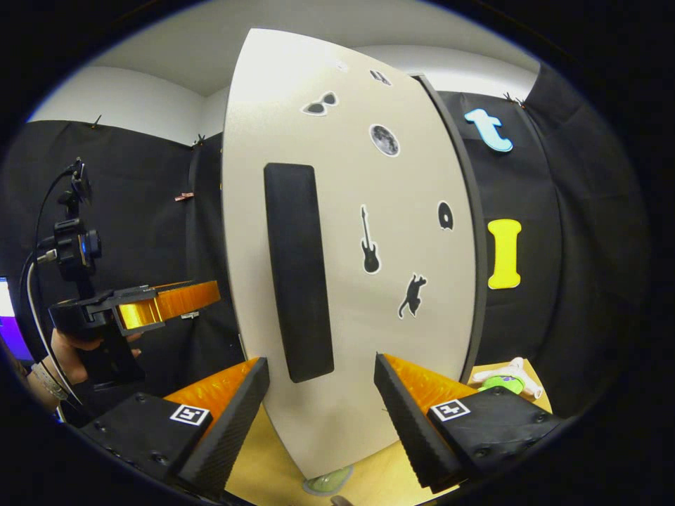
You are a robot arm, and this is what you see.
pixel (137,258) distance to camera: 14.6 inches
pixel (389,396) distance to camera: 3.7 inches
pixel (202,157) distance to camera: 18.5 inches
